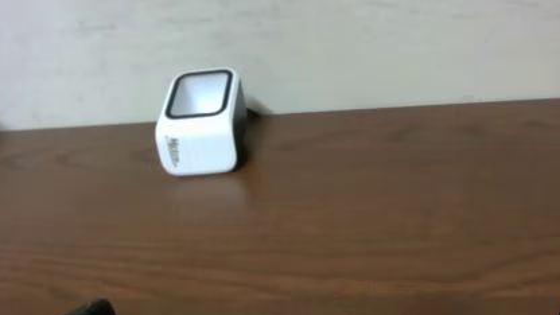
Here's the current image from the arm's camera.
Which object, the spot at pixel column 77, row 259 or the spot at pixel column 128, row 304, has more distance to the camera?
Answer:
spot at pixel column 77, row 259
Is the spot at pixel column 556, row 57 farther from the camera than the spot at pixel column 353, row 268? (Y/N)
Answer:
Y
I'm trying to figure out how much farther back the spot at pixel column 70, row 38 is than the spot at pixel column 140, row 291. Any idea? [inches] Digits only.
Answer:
10.9
